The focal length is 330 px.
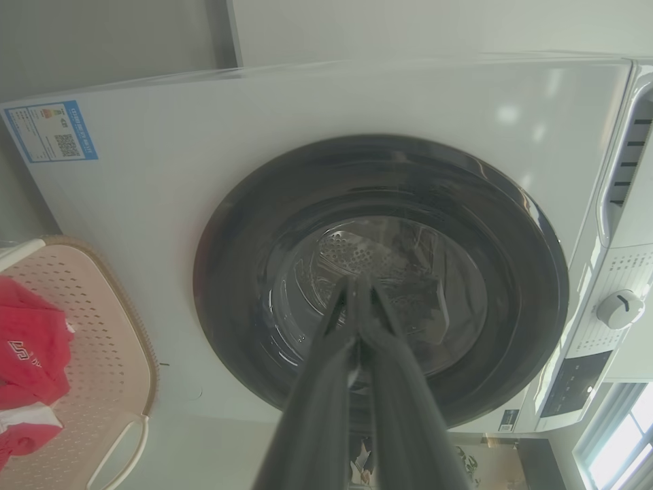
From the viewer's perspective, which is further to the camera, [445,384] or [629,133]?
[445,384]

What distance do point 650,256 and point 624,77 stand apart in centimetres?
24.1

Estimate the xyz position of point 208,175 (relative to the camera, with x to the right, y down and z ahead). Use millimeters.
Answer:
(-136, -81, 409)

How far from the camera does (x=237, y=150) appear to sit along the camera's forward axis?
0.386 m

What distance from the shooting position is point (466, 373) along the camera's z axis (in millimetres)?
455

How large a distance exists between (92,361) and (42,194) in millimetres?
249

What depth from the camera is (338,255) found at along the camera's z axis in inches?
19.12

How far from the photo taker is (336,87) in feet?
1.104

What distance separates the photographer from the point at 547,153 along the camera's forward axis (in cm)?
32.9

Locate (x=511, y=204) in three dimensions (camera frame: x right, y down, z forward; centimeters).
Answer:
(19.3, -4.3, 32.9)

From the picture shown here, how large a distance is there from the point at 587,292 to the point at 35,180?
0.757 meters

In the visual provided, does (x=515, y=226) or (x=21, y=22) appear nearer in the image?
(x=515, y=226)

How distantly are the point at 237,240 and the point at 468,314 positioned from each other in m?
0.323

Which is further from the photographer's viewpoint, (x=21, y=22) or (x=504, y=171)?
(x=21, y=22)

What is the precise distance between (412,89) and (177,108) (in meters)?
0.250

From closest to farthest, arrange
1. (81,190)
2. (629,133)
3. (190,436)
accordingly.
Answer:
(629,133)
(81,190)
(190,436)

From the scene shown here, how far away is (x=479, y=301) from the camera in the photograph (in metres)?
0.422

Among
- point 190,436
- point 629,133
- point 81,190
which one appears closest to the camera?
point 629,133

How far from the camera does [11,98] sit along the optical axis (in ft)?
1.558

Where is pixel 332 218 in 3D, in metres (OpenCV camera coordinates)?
(0.009, -0.030, 0.395)

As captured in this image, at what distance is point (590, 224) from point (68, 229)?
2.273 ft

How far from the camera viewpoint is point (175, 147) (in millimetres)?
402

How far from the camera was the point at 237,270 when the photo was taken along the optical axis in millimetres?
434
